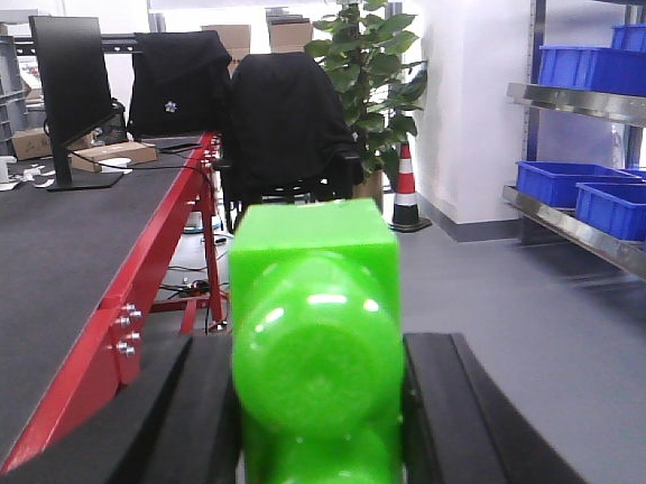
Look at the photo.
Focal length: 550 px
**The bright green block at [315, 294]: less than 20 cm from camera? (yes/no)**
Yes.

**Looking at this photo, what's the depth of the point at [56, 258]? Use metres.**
1.074 m.

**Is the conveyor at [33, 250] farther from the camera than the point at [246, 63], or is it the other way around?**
The point at [246, 63].

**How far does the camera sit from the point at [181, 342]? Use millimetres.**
108 mm.

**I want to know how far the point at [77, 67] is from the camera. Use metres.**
1.518 m.

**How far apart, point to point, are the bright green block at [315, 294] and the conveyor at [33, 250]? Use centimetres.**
118.7 cm.

